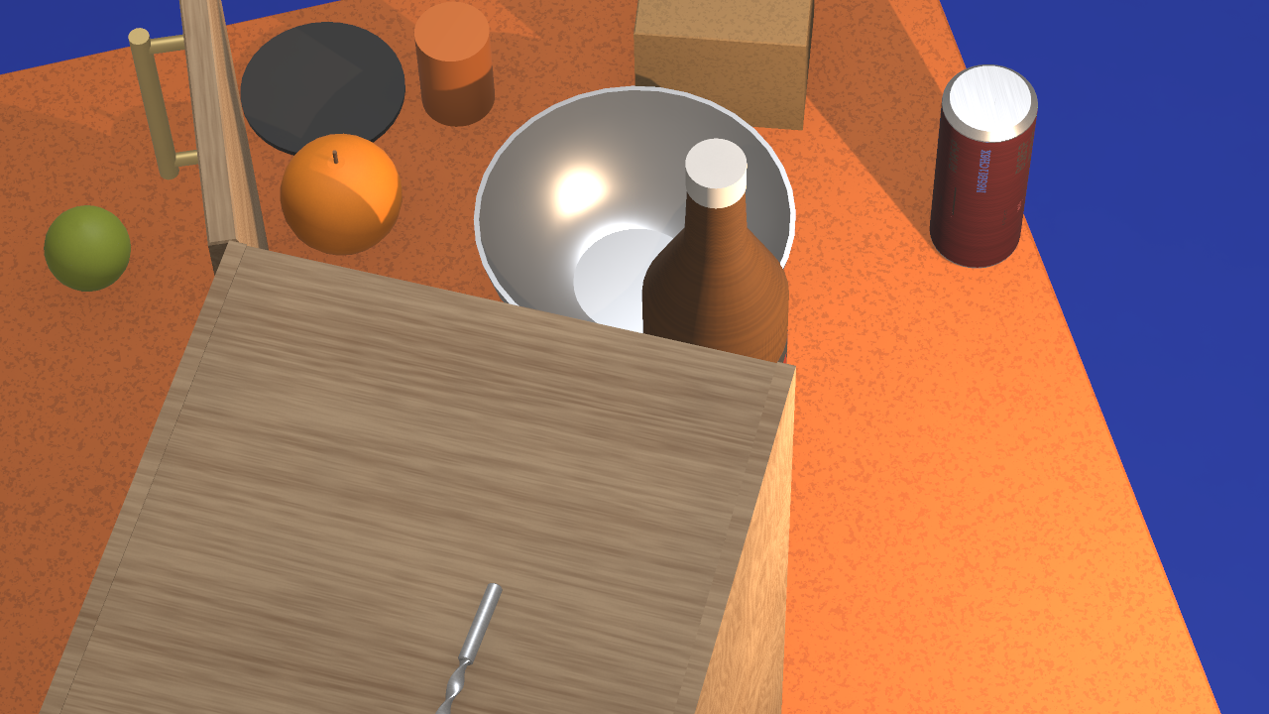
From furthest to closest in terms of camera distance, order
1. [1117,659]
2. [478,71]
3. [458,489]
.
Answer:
[478,71]
[1117,659]
[458,489]

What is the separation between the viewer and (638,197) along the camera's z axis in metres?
2.04

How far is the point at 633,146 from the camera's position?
2031 millimetres

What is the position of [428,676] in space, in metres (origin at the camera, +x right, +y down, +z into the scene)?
(-0.086, 0.134, 1.461)

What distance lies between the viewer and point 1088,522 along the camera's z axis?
1931mm

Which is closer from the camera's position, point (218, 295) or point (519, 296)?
point (218, 295)

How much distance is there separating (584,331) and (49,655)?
1.603ft

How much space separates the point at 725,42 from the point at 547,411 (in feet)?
1.74

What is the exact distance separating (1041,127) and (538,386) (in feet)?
5.41

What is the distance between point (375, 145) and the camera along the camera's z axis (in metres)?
2.01

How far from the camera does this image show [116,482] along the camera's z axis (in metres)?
1.96

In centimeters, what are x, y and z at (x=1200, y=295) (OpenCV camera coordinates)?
(49.2, -5.4, 302.2)

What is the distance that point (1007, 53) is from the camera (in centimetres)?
316.5

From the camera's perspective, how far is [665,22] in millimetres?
2015

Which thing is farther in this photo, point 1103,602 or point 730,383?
point 1103,602

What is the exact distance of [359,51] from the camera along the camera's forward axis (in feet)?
6.92

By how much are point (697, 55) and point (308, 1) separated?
1244 mm

